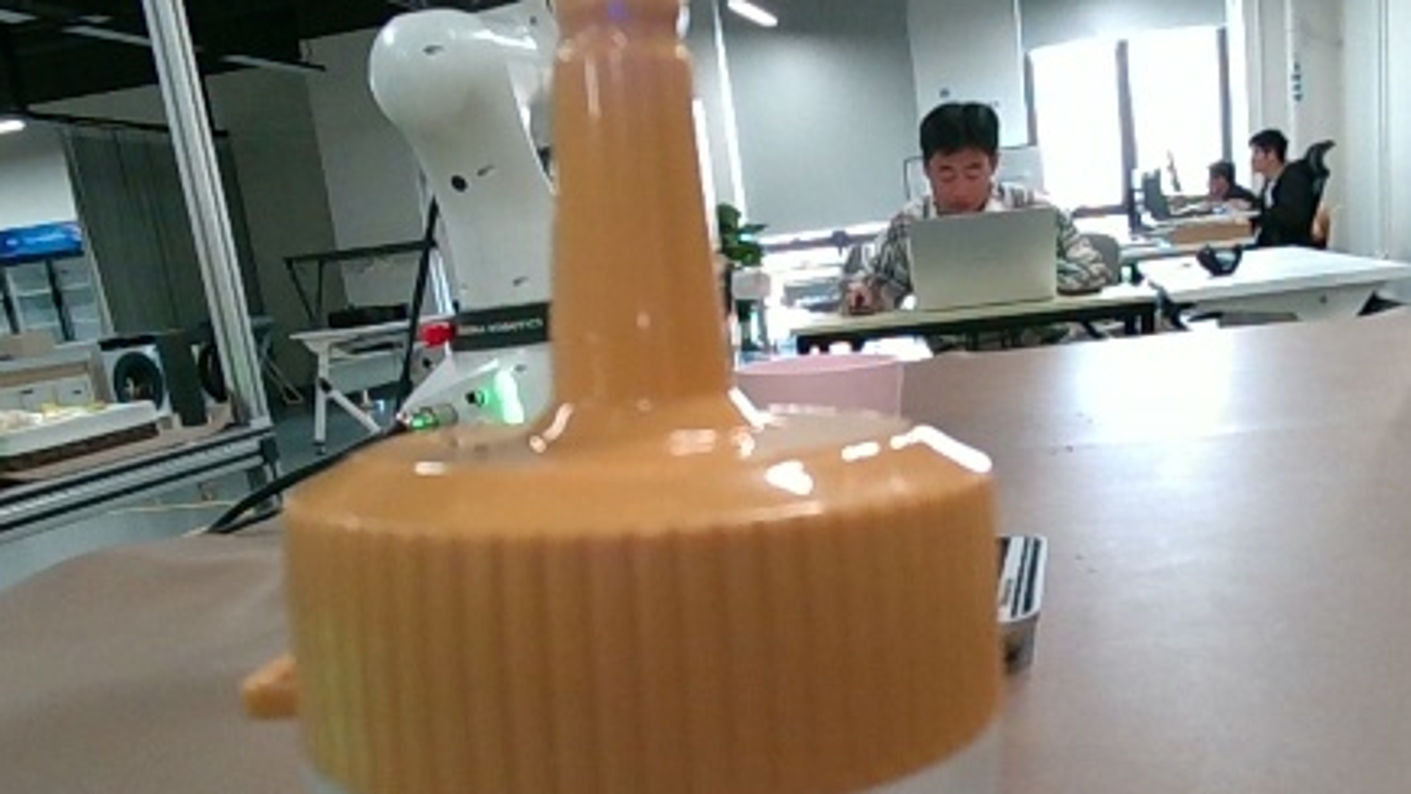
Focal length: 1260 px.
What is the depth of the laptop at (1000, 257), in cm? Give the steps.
True size: about 31.2 cm
Endpoints: (913, 265), (1056, 253)
Size in the image = sqrt((1056 - 913)^2 + (265 - 253)^2) = 144 px
Distance from the camera = focal length * true size / size in the image = 1260 * 31.2 / 144 = 273.0 cm
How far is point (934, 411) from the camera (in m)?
1.216
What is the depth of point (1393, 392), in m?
1.062
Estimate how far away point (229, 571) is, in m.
0.830
